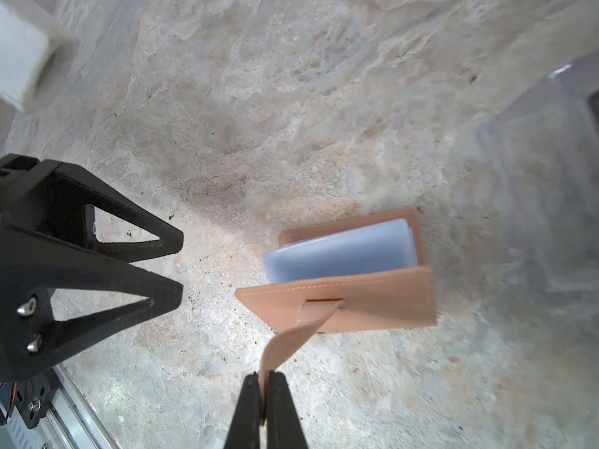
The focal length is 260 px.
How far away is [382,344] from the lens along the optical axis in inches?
7.70

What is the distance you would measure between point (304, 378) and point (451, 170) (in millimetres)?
183

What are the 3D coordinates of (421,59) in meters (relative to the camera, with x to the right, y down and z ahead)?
(0.090, -0.116, 0.219)

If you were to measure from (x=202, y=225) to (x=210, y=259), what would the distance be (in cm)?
3.5

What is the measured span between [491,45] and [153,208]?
320 millimetres

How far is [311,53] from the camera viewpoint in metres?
0.247

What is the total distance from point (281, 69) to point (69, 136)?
12.93 inches

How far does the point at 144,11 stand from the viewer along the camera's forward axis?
0.326 m

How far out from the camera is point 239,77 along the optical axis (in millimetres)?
267

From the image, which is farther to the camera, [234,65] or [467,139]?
[234,65]

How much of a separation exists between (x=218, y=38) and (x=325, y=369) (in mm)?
325

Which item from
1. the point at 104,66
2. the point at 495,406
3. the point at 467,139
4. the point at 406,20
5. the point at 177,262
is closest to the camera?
the point at 495,406

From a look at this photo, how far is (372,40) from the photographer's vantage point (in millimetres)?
232

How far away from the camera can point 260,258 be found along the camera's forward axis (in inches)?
9.11

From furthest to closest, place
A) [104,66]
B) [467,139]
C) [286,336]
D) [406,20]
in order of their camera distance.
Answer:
1. [104,66]
2. [406,20]
3. [467,139]
4. [286,336]

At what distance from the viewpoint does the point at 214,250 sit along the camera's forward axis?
0.812 feet

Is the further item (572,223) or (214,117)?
(214,117)

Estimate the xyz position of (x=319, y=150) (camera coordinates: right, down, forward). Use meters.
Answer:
(0.015, -0.058, 0.231)

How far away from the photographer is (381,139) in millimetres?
218

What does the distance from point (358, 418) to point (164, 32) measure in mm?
427

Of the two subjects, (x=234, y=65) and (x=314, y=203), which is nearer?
(x=314, y=203)

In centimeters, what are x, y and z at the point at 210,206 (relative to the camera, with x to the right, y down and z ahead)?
(-9.2, -1.7, 25.6)

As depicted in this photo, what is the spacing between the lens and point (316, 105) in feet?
0.782
